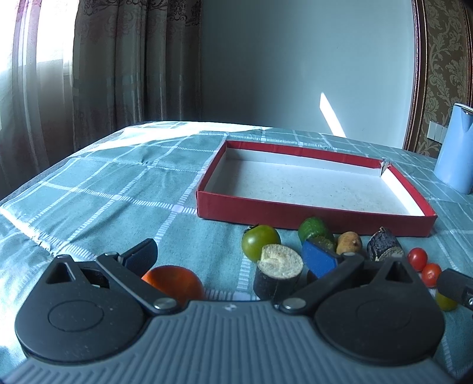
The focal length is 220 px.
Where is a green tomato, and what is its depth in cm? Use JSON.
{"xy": [260, 242], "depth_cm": 17.6}
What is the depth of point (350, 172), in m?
0.365
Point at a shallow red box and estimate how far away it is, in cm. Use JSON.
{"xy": [313, 213], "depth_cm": 20.7}
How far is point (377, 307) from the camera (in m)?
0.049
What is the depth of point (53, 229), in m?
0.190
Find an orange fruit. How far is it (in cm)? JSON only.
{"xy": [173, 284], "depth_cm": 12.5}
